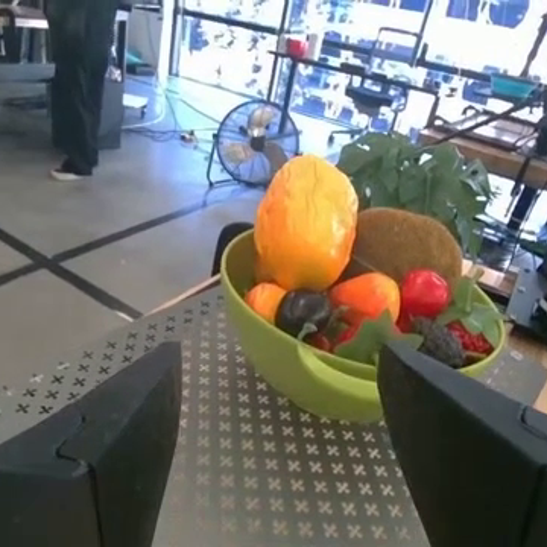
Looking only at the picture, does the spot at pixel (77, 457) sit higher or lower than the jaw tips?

Lower

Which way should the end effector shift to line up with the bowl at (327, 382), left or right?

Right

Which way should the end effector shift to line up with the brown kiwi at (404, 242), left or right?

Right

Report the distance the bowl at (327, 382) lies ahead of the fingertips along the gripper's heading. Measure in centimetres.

Roughly 7 centimetres

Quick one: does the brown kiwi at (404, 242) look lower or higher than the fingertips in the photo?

Higher

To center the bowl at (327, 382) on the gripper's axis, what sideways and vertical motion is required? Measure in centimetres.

2 centimetres right, then 5 centimetres down

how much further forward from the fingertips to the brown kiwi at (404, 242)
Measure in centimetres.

Roughly 16 centimetres

